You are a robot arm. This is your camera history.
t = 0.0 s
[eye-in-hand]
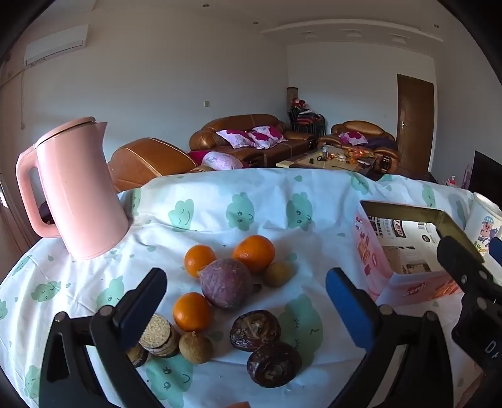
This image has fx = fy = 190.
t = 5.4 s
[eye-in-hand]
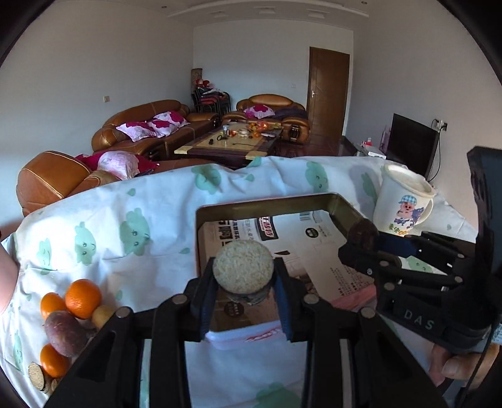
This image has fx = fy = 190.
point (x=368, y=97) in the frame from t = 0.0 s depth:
287 cm
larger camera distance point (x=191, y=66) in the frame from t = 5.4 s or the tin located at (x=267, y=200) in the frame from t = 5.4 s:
point (x=191, y=66) in the frame from t = 5.4 s
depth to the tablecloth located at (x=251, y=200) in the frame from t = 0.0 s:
29 cm
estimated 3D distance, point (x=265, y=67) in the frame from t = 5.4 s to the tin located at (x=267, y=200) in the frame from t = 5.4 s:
433 cm
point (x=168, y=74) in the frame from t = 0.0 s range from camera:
185 cm
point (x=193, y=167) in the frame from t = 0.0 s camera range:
112 cm
